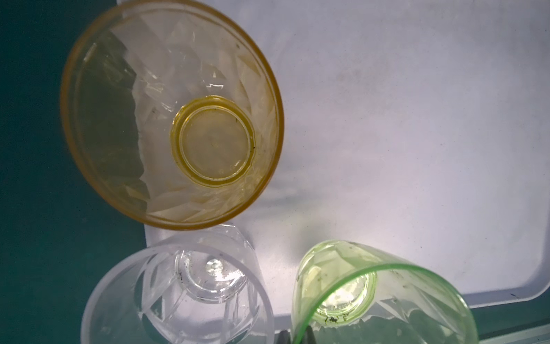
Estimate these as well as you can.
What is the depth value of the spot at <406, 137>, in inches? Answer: 7.8 in
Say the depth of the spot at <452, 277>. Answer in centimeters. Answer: 20.4 cm
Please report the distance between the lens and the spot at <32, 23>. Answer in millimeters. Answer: 180 mm
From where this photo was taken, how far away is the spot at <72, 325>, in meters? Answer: 0.184 m
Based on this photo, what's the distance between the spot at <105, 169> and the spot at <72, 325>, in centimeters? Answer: 16.7 cm
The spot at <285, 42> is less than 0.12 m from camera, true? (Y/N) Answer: N
